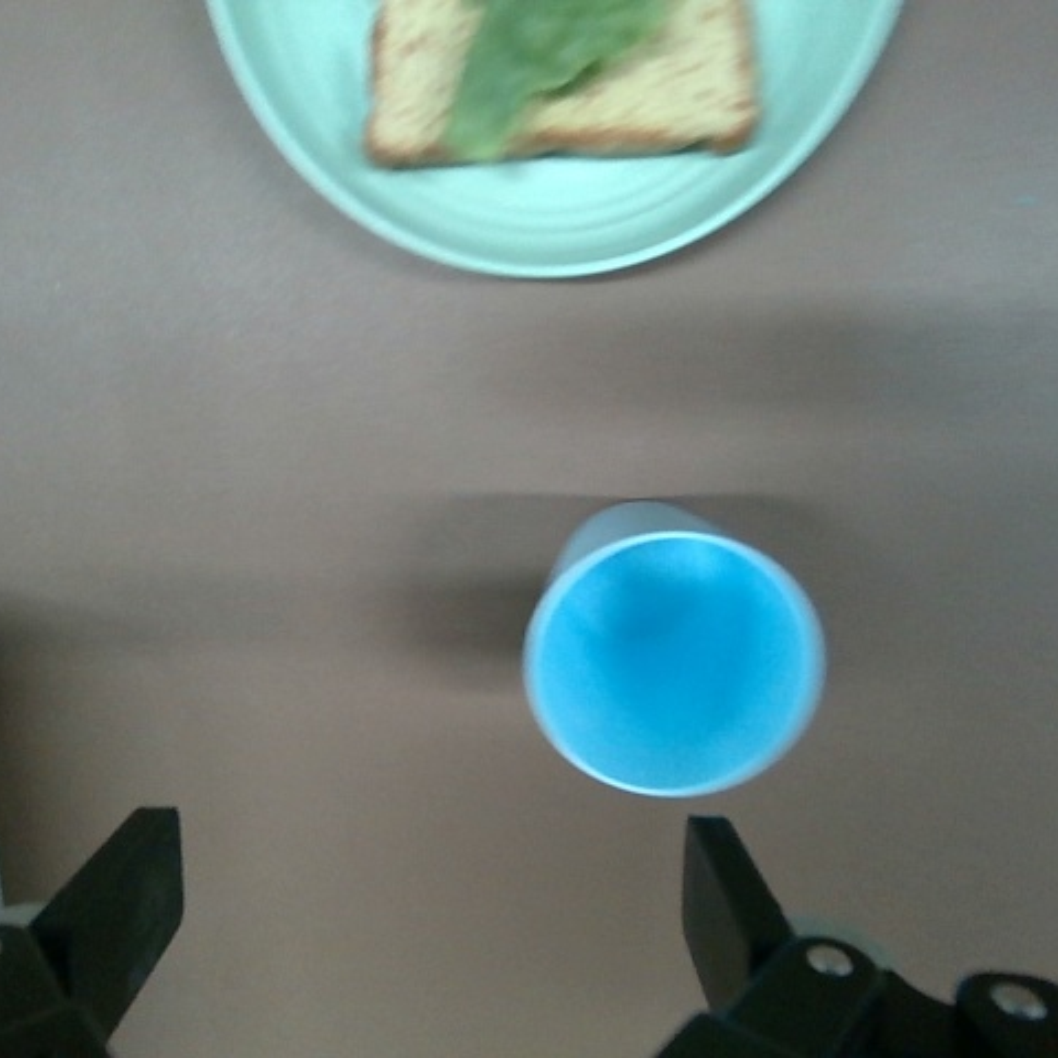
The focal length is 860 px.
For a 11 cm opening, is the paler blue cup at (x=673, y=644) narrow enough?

yes

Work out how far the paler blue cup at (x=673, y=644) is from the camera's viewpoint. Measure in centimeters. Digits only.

30.5

